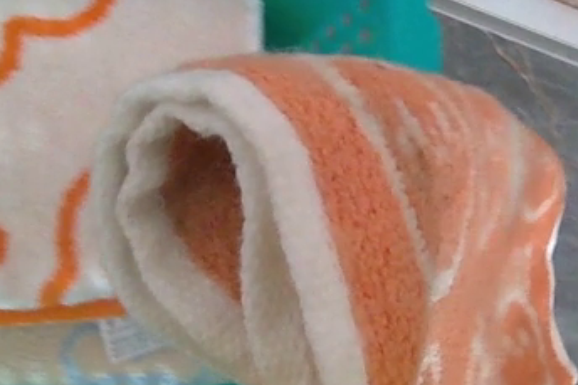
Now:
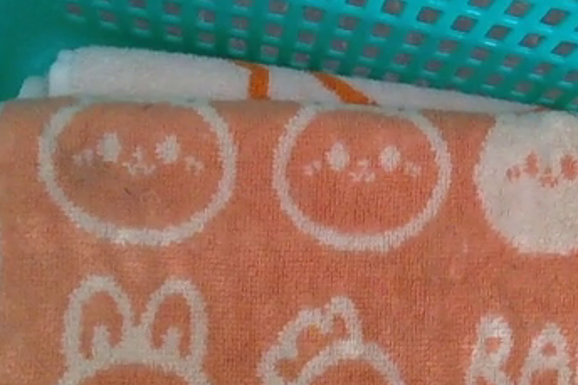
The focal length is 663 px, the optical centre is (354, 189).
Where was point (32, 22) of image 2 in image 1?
out of view
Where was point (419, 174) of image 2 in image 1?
out of view
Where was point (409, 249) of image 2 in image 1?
out of view
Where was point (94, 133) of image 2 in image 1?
out of view
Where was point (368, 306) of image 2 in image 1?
out of view
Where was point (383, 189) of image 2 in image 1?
out of view
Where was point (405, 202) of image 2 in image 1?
out of view
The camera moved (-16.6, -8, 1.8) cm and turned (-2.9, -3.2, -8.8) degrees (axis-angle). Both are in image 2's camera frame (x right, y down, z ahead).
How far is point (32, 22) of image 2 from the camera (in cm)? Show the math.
Same point in image 1: out of view, so can't triangulate
Depth ≈ 20.6 cm
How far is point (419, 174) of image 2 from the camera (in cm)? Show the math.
Same point in image 1: out of view, so can't triangulate
Depth ≈ 18.8 cm
